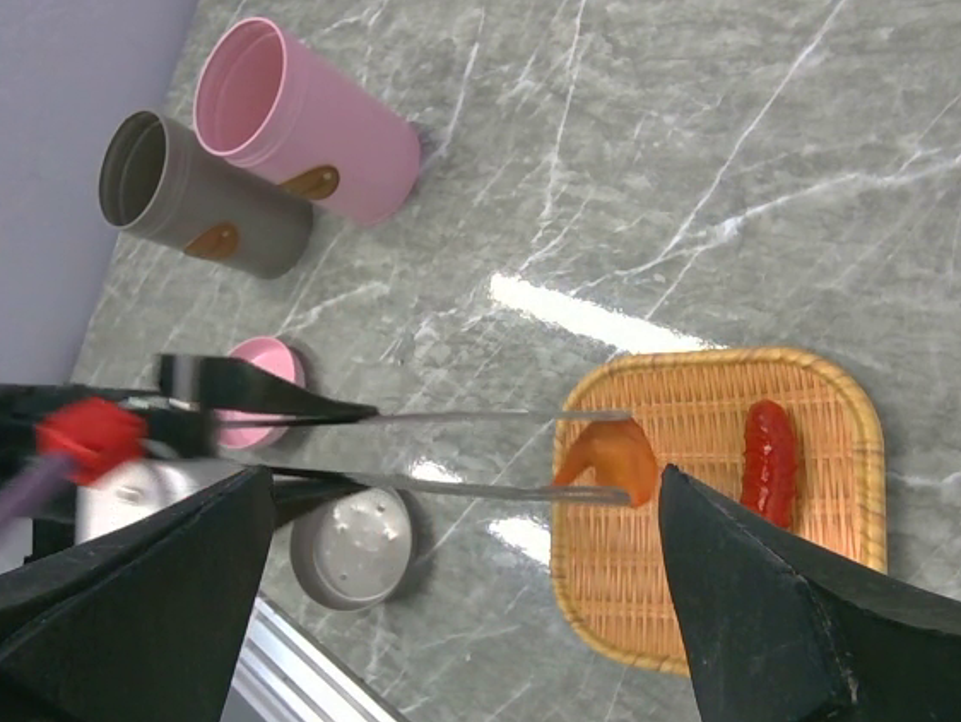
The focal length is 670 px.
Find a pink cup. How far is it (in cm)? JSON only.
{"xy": [286, 117], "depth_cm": 48.0}
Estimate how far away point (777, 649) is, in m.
0.088
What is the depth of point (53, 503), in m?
0.264
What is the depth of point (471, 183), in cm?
56.5
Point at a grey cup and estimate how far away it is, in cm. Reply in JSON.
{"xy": [168, 194], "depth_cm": 53.9}
